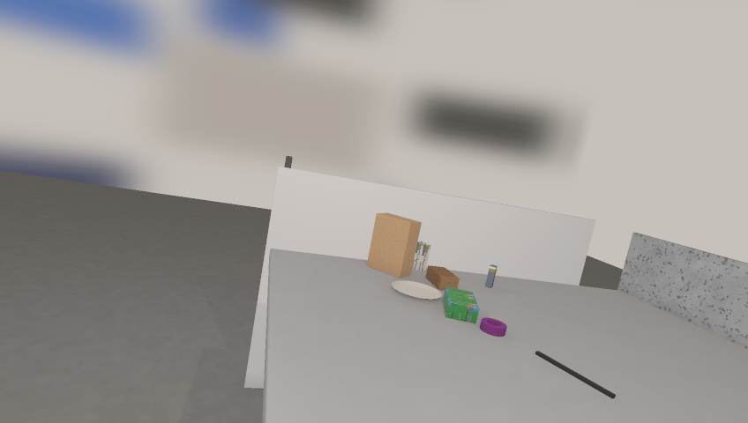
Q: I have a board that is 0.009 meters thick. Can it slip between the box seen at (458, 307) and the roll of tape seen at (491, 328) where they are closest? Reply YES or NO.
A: YES
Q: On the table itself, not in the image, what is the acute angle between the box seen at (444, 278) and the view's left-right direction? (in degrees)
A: 75
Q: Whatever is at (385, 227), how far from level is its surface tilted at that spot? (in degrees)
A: 90
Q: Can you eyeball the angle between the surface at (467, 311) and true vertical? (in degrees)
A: 1
